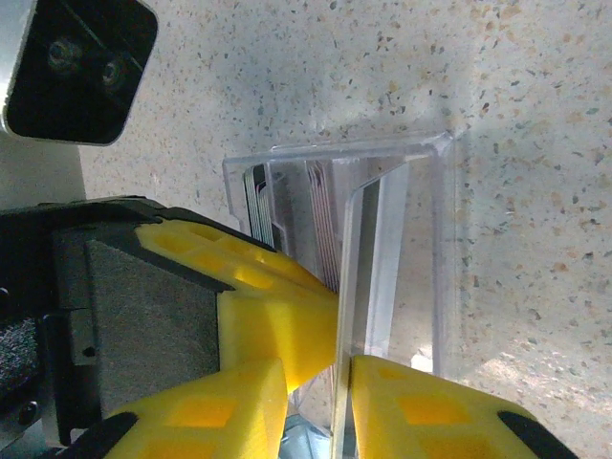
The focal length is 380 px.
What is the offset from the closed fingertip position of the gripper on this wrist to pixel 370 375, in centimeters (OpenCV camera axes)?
(1.2, -0.6, -1.6)

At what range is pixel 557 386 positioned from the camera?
132 millimetres

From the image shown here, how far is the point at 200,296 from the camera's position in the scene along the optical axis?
0.273 ft

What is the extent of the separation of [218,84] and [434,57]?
0.13m

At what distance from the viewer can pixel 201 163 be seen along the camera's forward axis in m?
0.24

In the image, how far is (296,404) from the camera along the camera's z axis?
0.23 metres

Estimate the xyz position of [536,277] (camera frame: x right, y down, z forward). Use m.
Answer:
(0.079, 0.015, 0.128)

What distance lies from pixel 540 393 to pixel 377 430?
0.11 metres

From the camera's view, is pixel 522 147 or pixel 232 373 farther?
pixel 522 147

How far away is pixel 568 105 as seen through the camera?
0.364 feet

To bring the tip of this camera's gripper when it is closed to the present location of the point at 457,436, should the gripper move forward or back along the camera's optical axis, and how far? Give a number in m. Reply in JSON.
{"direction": "back", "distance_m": 0.036}

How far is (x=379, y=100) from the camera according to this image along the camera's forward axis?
15.2 centimetres

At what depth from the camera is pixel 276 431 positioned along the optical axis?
0.09 metres

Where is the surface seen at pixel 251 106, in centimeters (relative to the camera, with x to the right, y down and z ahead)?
(-3.0, -6.8, 20.1)

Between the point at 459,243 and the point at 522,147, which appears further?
the point at 459,243

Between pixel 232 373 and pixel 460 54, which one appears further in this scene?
pixel 460 54

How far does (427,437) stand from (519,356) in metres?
0.10

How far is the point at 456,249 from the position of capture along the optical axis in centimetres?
14.4

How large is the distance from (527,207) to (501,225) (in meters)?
0.01

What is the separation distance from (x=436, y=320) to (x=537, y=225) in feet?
0.19

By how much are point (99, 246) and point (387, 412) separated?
0.07 m

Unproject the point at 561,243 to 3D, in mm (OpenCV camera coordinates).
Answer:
(83, 3, 120)

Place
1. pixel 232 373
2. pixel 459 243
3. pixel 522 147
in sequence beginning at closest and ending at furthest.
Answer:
pixel 232 373 < pixel 522 147 < pixel 459 243

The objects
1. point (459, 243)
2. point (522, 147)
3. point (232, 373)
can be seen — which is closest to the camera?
point (232, 373)

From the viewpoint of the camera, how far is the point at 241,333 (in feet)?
0.28

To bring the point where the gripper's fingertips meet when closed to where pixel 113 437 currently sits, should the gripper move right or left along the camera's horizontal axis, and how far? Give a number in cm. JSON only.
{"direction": "left", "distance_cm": 3.1}

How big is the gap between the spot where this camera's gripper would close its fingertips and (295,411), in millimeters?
166
